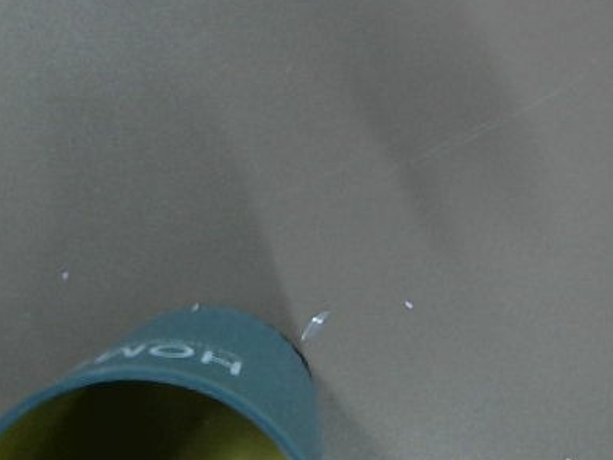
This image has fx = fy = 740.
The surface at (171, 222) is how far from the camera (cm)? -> 25.3
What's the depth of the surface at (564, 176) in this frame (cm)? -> 25.0
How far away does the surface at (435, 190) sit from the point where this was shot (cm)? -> 25.1
